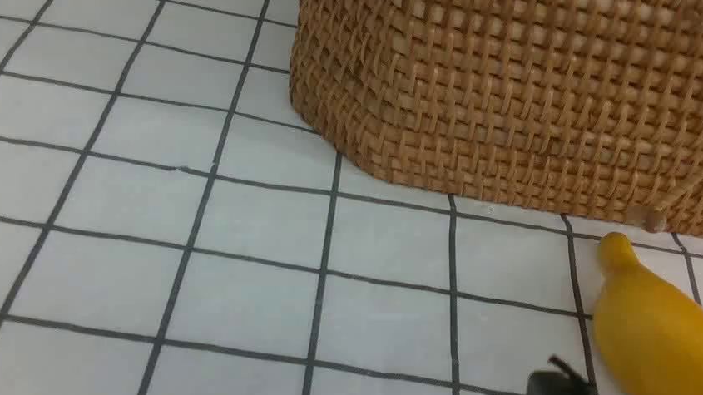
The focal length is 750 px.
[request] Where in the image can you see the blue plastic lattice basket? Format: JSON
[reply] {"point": null}
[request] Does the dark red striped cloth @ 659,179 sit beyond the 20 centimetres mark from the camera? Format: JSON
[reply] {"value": null}
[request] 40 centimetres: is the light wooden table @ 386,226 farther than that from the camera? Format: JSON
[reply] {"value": null}
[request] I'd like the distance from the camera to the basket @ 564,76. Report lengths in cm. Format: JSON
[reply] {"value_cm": 26.5}
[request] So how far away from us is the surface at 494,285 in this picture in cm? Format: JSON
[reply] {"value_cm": 27.2}
